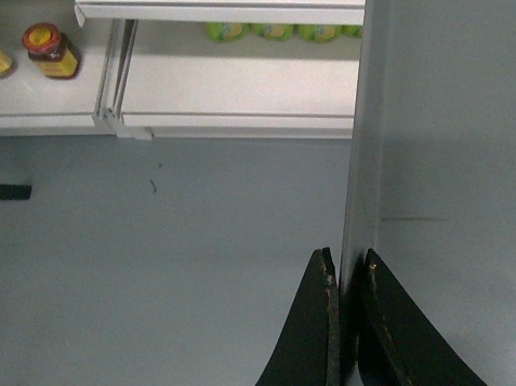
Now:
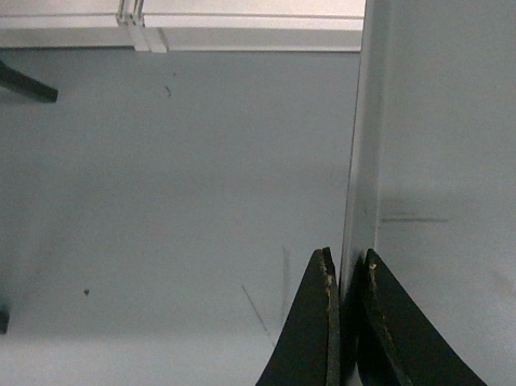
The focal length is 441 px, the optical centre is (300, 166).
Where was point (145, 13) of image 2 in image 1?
[125, 112]
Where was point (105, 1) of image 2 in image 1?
[81, 96]
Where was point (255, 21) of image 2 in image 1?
[248, 119]
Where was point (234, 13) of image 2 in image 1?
[224, 111]
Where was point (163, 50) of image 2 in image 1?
[148, 137]
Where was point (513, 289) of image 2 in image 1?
moved
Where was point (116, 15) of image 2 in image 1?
[92, 114]
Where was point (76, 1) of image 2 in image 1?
[49, 97]
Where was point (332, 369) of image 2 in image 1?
on the gripper
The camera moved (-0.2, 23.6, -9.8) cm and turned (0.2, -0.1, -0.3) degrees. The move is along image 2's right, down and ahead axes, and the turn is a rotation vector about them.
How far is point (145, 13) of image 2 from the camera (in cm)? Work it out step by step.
Match in image 1: (125, 112)
Lens distortion: small
Without the rotation = (125, 112) rotated by (-0.2, 0.1, 0.3) degrees = (126, 113)
Shift in y = 113 - 13 = 100 px
Pixels from centre = 113 - 166 = -53 px
Depth = (focal length * move down - pixels from centre * move ahead) / shift = (441 * 23.6 - (-53) * (-9.8)) / 100 = (10407.6 - 519.4) / 100 = 9888.2 / 100 = 98.9 cm
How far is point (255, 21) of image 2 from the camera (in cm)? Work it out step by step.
Match in image 1: (248, 119)
Lens distortion: small
Without the rotation = (248, 119) rotated by (-0.2, 0.1, 0.3) degrees = (249, 120)
Shift in y = 120 - 21 = 99 px
Pixels from centre = 120 - 166 = -46 px
Depth = (focal length * move down - pixels from centre * move ahead) / shift = (441 * 23.6 - (-46) * (-9.8)) / 99 = (10407.6 - 450.8) / 99 = 9956.8 / 99 = 100.6 cm
